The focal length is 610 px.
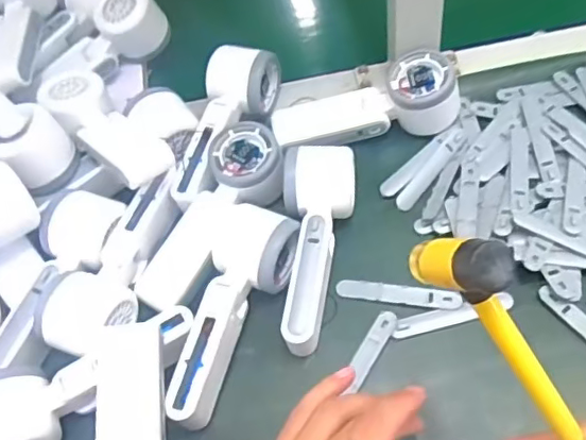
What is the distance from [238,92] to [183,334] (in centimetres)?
22.4

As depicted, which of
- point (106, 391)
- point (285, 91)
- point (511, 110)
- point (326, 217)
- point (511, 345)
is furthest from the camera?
point (285, 91)

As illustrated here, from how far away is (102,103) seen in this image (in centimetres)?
53.0

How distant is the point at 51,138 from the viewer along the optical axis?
1.641 feet

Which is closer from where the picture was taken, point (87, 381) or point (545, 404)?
point (545, 404)

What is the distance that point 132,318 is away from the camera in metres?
0.464

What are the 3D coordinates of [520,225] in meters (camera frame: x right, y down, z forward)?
(0.175, 0.004, 0.465)

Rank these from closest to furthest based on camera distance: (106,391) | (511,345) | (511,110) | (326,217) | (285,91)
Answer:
(511,345)
(106,391)
(326,217)
(511,110)
(285,91)

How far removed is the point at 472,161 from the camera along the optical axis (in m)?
0.512

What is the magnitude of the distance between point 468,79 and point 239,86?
0.217m

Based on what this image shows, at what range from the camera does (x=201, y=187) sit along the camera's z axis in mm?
504

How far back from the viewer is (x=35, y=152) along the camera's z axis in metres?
0.495

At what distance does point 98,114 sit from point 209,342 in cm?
22.6

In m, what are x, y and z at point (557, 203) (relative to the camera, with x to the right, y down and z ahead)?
(0.209, -0.013, 0.475)

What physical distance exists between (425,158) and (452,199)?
5.5cm

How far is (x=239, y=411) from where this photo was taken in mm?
435

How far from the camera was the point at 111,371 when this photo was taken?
39.8 cm

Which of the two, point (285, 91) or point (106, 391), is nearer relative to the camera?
point (106, 391)

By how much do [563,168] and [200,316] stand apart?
31.5 cm

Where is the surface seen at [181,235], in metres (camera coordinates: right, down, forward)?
(-0.090, 0.012, 0.497)

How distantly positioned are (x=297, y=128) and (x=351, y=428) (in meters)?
0.281

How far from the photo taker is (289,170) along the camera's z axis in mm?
480

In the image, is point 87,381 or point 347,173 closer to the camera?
point 87,381
